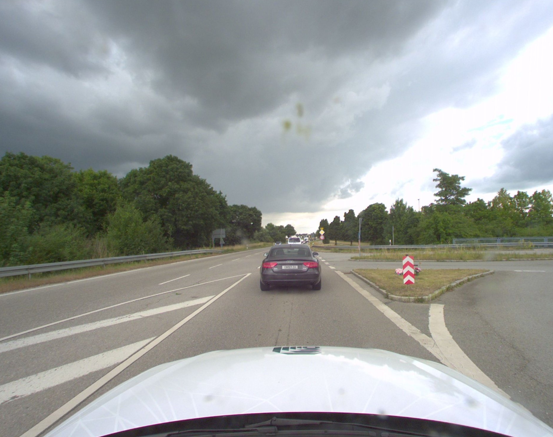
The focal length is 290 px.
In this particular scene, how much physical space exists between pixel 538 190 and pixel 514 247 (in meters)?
23.9

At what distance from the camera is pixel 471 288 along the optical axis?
8.05m

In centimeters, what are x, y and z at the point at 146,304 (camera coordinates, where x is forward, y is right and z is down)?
(709, -316, 208)

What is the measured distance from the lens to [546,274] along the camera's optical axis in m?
11.4

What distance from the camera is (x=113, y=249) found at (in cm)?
1933

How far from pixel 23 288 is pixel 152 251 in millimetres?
14171

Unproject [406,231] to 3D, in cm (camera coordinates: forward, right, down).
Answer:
(4247, 1971, 195)

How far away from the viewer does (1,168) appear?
82.7 feet

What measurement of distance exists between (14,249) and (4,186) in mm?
17651

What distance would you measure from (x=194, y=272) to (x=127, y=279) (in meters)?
3.01

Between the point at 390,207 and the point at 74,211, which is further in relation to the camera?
the point at 390,207

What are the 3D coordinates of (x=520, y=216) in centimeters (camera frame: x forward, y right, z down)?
(4526, 4021, -24)

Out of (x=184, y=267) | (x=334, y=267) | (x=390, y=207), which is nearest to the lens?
(x=334, y=267)

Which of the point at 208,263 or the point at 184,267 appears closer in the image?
the point at 184,267

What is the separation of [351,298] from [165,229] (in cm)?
2855

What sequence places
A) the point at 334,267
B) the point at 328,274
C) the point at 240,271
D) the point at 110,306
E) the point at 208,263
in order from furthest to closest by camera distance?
the point at 208,263 > the point at 334,267 > the point at 240,271 > the point at 328,274 > the point at 110,306

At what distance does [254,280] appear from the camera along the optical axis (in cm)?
1081

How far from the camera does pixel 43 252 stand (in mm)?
13627

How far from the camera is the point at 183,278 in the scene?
12156mm

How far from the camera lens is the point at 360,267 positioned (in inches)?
609

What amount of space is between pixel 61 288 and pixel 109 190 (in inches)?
1250

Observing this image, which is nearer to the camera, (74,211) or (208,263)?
(208,263)

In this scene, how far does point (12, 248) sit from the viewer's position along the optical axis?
12.5 m
